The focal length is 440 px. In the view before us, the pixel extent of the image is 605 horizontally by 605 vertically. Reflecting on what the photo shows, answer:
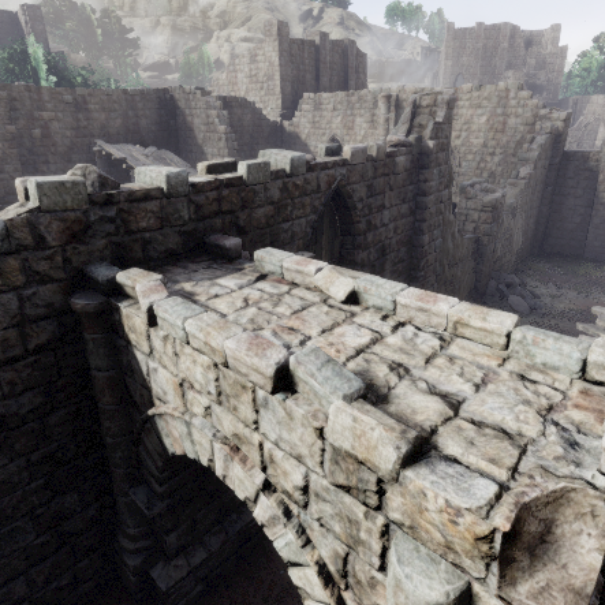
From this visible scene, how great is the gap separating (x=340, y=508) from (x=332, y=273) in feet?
8.45

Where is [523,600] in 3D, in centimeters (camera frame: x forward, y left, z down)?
(236, -117, 157)

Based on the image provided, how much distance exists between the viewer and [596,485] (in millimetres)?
2477

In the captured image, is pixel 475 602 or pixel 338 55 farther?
pixel 338 55

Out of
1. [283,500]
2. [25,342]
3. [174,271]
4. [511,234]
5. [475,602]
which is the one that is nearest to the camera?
[475,602]

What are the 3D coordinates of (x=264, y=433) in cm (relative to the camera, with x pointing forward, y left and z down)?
(359, 31, 105)

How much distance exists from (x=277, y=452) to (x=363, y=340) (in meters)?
1.25

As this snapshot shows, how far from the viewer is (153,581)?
645 cm

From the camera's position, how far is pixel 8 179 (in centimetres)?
2100

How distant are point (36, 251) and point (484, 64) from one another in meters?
89.9

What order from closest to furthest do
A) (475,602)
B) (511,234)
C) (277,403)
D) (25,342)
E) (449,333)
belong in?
(475,602) → (277,403) → (449,333) → (25,342) → (511,234)

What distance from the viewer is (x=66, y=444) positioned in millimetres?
5834

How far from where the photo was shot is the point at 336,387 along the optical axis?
120 inches

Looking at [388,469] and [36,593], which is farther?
[36,593]

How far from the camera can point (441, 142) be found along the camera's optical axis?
11.6 metres

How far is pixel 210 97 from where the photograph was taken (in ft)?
80.5

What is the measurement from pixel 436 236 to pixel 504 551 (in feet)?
37.2

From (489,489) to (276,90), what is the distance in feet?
115

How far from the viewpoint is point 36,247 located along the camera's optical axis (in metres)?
4.93

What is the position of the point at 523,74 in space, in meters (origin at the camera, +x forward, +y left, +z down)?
(67.58, -35.35, -36.49)

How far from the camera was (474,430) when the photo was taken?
9.55 ft

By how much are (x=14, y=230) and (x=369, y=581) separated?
4.79 meters

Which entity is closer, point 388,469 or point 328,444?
point 388,469
